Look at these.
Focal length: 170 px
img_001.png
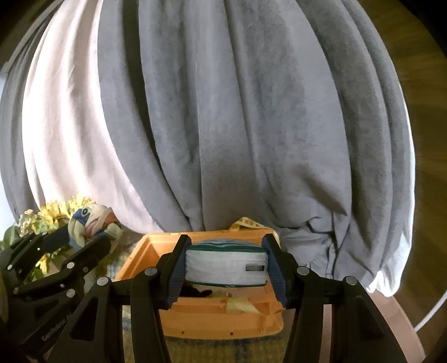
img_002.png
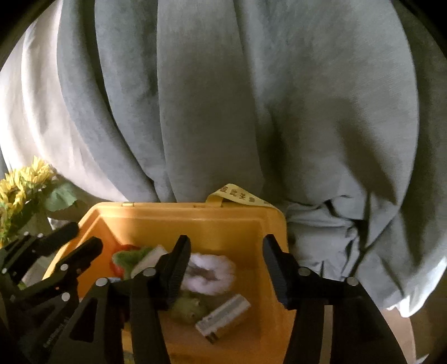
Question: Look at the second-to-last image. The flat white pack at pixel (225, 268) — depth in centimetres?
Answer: 9.6 centimetres

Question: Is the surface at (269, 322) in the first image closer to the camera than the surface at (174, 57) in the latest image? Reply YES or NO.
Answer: NO

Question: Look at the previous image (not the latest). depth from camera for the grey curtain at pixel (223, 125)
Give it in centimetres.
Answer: 28.7 centimetres

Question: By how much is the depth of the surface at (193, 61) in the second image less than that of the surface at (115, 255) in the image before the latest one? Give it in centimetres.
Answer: 30.2 centimetres

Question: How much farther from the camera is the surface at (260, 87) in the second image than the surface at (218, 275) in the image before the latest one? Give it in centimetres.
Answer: 11.3 centimetres

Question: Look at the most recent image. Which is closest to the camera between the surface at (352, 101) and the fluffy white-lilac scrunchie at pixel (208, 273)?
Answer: The surface at (352, 101)

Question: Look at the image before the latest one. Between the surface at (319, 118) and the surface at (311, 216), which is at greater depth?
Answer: The surface at (311, 216)

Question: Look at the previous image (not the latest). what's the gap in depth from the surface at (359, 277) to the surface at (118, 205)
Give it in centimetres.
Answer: 16.1 centimetres

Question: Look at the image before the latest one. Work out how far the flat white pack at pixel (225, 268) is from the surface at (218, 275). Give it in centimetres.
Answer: 0.6 centimetres

